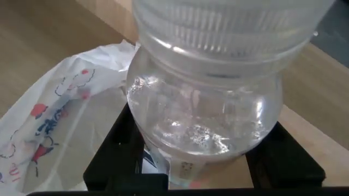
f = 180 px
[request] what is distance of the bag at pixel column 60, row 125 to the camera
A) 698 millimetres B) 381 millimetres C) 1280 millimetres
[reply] B) 381 millimetres
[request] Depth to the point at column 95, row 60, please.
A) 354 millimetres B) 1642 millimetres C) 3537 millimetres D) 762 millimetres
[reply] A) 354 millimetres
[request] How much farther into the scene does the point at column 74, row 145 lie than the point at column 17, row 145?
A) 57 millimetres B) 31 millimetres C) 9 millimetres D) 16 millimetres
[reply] A) 57 millimetres
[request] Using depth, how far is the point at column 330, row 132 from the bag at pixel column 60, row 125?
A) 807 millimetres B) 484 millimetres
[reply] B) 484 millimetres
